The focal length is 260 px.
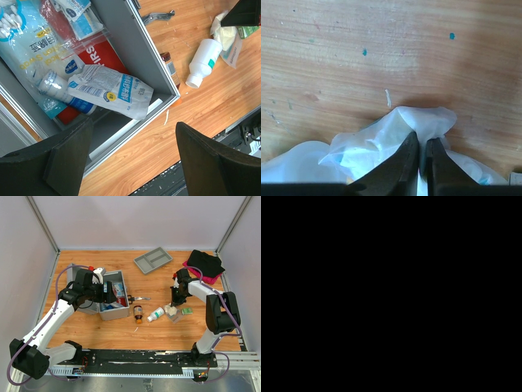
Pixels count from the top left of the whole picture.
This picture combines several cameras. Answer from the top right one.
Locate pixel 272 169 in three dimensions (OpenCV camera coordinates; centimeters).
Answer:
(-7.3, 4.5, 17.4)

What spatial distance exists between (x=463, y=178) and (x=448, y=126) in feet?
0.188

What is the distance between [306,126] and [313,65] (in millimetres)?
52

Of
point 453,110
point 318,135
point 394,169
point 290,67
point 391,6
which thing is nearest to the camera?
point 394,169

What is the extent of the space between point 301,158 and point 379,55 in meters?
0.085

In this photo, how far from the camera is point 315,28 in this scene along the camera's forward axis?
139mm

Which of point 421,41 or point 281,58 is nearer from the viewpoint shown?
point 421,41

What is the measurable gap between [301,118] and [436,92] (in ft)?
0.320

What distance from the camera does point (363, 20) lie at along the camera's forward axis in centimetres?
12.7

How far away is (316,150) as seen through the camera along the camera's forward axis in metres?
0.178

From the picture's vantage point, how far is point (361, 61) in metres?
0.141

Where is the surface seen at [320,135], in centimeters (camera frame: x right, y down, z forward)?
(-4.8, 2.6, 18.8)

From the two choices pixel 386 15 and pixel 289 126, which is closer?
pixel 386 15

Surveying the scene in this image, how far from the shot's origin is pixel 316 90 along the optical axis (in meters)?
0.164

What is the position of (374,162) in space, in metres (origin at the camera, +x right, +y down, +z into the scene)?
(-0.009, 0.037, 0.150)

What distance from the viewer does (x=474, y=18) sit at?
0.108 meters

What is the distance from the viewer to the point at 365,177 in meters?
0.085

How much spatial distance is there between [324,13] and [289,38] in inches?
1.11

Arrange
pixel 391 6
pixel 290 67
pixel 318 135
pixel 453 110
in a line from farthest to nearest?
pixel 318 135
pixel 290 67
pixel 453 110
pixel 391 6

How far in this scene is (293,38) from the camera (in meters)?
0.147

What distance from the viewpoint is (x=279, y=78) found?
0.168 m

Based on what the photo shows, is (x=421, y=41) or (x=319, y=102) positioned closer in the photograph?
(x=421, y=41)
